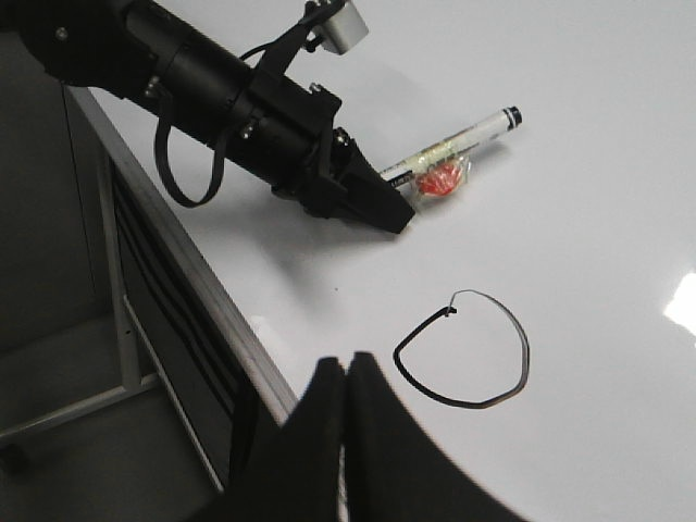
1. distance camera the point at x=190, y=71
29.8 cm or so.
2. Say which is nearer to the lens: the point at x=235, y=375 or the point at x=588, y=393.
Going with the point at x=588, y=393.
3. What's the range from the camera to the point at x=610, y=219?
Maybe 33.8 cm.
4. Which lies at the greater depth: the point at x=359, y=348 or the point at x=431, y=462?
Looks like the point at x=359, y=348.
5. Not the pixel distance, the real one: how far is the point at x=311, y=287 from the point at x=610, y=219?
Best guess: 20.6 cm.
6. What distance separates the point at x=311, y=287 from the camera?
It's roughly 39.2 cm from the lens.
